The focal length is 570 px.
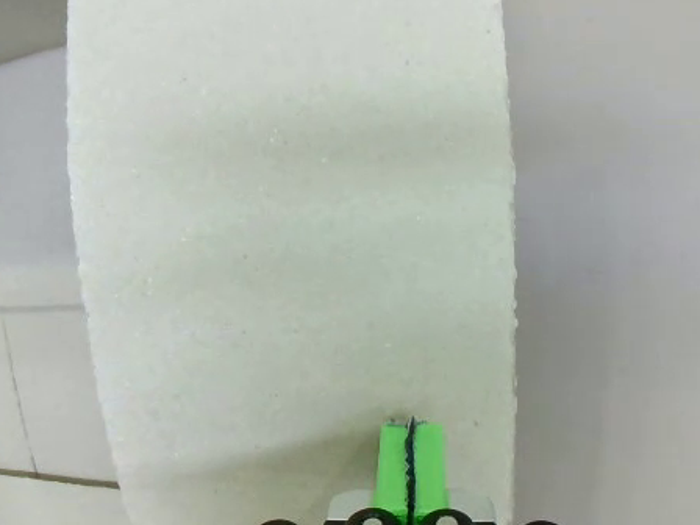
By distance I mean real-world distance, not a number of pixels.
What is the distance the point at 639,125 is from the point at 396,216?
0.15m

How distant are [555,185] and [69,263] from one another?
223mm

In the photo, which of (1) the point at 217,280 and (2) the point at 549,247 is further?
(2) the point at 549,247

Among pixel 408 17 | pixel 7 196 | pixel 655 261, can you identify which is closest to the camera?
pixel 408 17

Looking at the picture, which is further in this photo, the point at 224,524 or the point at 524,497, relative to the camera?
the point at 524,497

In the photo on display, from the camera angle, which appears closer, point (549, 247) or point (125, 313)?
point (125, 313)

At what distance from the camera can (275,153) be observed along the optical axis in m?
0.13

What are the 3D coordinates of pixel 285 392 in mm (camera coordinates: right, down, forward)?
(-17, 33, 140)

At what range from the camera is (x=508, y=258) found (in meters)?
0.14

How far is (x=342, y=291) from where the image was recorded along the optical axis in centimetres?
13.7

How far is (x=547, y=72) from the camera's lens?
21.9 cm

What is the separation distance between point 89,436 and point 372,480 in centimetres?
18.5

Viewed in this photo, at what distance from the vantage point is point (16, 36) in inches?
8.26

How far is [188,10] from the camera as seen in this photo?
0.423 ft

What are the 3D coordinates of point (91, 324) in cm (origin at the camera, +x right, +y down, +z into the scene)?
(-6.8, 1.5, 13.8)

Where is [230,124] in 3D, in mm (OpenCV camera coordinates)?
(-29, -34, 133)

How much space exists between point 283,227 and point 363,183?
0.071ft

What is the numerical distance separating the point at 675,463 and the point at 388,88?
0.23m

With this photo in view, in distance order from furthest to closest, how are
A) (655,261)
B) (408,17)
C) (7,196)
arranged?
(7,196) > (655,261) > (408,17)

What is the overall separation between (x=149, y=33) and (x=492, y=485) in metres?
0.15

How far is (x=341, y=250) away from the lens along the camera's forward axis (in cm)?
13.6

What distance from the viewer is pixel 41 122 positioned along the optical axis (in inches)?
9.53

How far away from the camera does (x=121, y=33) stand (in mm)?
130
